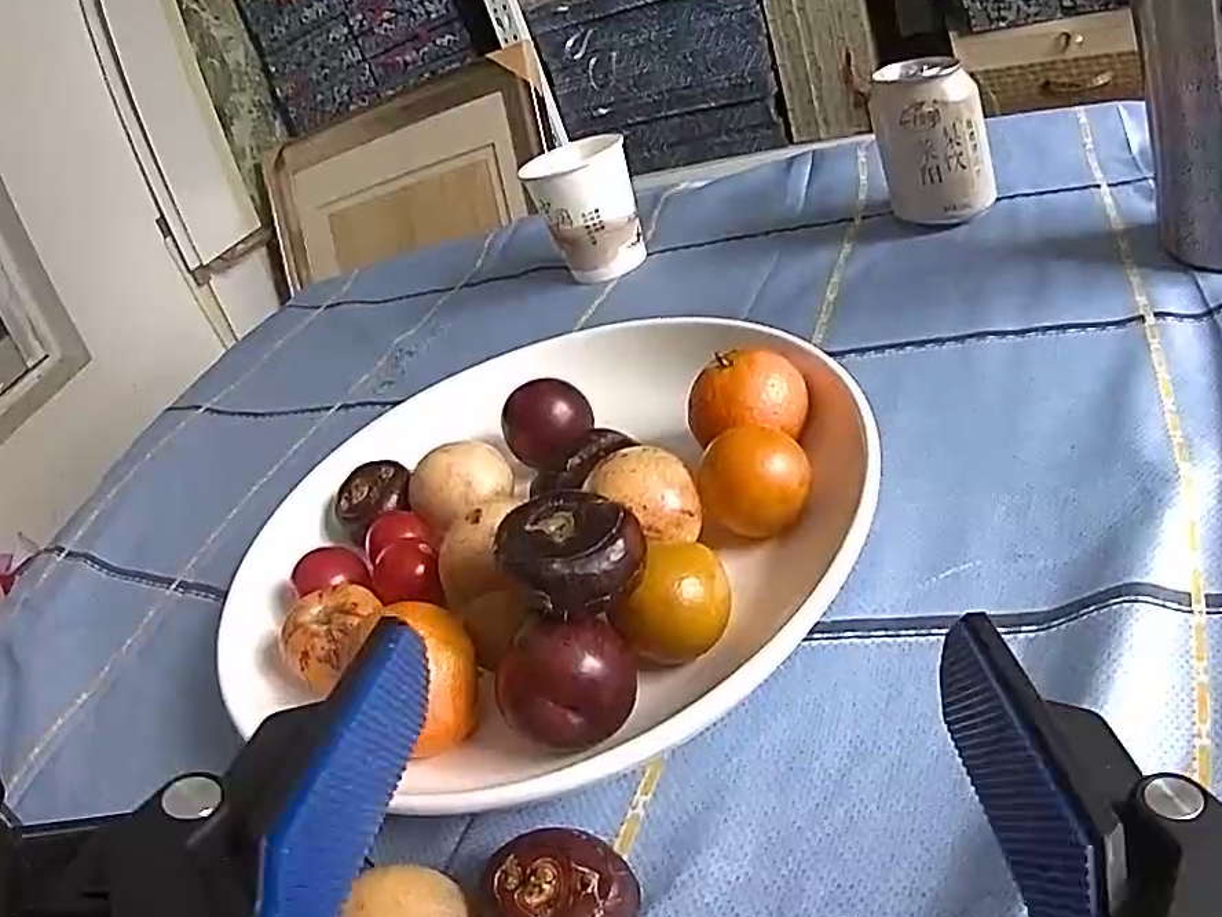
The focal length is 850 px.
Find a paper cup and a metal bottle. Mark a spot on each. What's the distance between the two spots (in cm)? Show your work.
Paper cup: at (586, 207), depth ≈ 52.9 cm
Metal bottle: at (1207, 47), depth ≈ 29.9 cm
Offset across the image ≈ 29.6 cm
Depth offset = 52.9 - 29.9 = 23.0 cm
Distance = sqrt(offset across the image^2 + depth offset^2) = sqrt(29.6^2 + 23.0^2) = 37.5 cm
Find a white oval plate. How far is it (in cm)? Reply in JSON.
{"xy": [820, 572], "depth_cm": 23.9}
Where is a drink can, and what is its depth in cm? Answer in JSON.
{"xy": [933, 139], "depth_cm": 44.0}
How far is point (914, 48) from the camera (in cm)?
130.2
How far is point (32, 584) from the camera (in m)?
0.439
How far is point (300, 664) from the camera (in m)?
0.259
